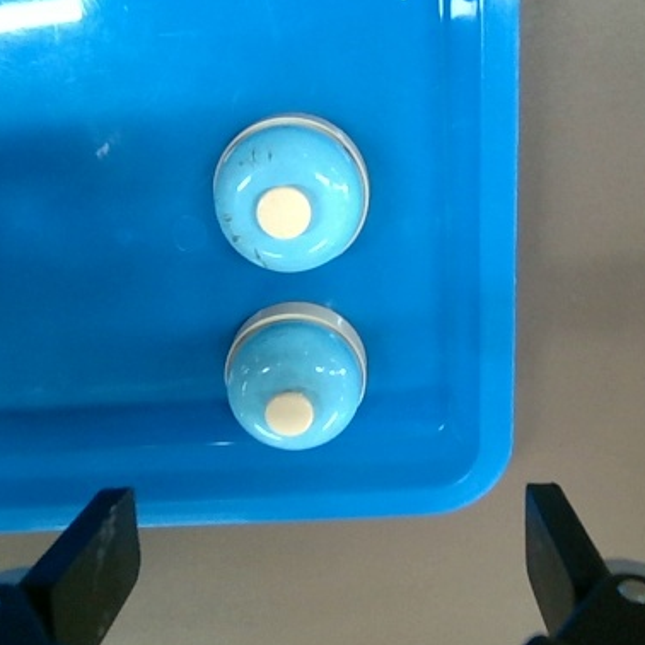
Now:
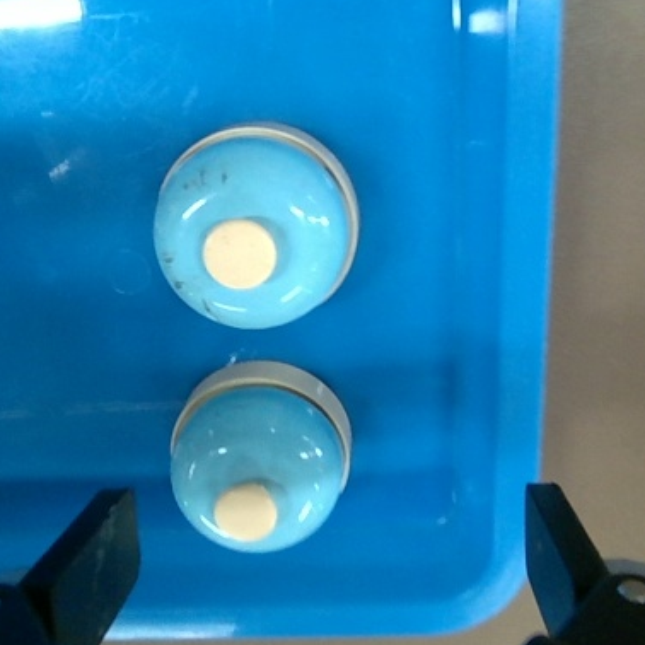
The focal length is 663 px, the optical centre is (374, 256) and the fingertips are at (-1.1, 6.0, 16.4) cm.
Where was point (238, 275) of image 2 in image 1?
[283, 228]
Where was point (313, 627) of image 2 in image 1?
[337, 509]
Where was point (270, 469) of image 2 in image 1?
[306, 380]
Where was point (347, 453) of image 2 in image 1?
[364, 370]
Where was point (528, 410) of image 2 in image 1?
[503, 331]
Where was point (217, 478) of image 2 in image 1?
[265, 390]
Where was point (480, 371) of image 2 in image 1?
[466, 306]
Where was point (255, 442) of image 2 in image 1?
[293, 361]
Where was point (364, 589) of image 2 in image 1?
[378, 480]
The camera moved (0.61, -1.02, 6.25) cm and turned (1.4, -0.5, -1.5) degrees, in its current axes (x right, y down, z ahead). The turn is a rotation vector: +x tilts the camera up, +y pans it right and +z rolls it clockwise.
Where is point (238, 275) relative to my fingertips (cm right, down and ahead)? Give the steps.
In image 1: (283, 228)
Lens distortion: small
With the camera's turn undone = (283, 228) rotated by (-1.4, 0.5, 1.5) degrees = (290, 242)
Disparity in x = 290 − 238 = 52 px
Pixels from centre = 290 − 374 = -84 px
Depth = (focal length × move right − pixels from centre × move ahead) / disparity = (663 × 0.61 − (-84) × 6.25) / 52 = (404.43 − (-525)) / 52 = 929.43 / 52 = 17.9 cm
Right of the camera = (x − centre x) × depth / focal length = (238 − 374) × 17.9 / 663 = -3.7 cm
Down from the camera = (y − centre y) × depth / focal length = (275 − 256) × 17.9 / 663 = 0.5 cm
Offset = (right, down, depth) − fingertips = (-3.7, 0.5, 17.9) − (-1.1, 6.0, 16.4) = (-2.6, -5.5, 1.5) cm
Between the fingers? no
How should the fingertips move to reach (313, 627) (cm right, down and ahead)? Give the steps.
In image 1: (337, 509)
Lens distortion: small
With the camera's turn undone = (337, 509) rotated by (-1.4, 0.5, 1.5) degrees = (336, 527)
Disparity in y = 527 − 627 = -100 px
Pixels from centre = 527 − 256 = 271 px
Depth = (focal length × move down − pixels from centre × move ahead) / disparity = (663 × (-1.02) − 271 × 6.25) / (-100) = (-676.26 − 1693.75) / (-100) = -2370.01 / (-100) = 23.7 cm
Right of the camera = (x − centre x) × depth / focal length = (313 − 374) × 23.7 / 663 = -2.2 cm
Down from the camera = (y − centre y) × depth / focal length = (627 − 256) × 23.7 / 663 = 13.3 cm
Offset = (right, down, depth) − fingertips = (-2.2, 13.3, 23.7) − (-1.1, 6.0, 16.4) = (-1.1, 7.3, 7.3) cm
Between the fingers? no
